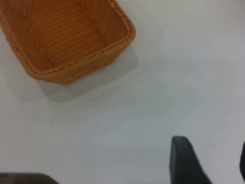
the basket at pixel 65,34 depth (from camera)	50.6 centimetres
the surface at 70,165 depth	39.4 centimetres
dist the basket at pixel 65,34 to the surface at 160,153	31.2 centimetres
foreground pick, the surface at 144,160 vs the surface at 203,60	The surface at 144,160
camera-to-surface at 121,14 distance	42.2 centimetres
the surface at 31,154 distance from lens	40.2 centimetres
the surface at 164,5 distance to camera	54.8 centimetres
the surface at 160,153 camera distance	40.2 centimetres
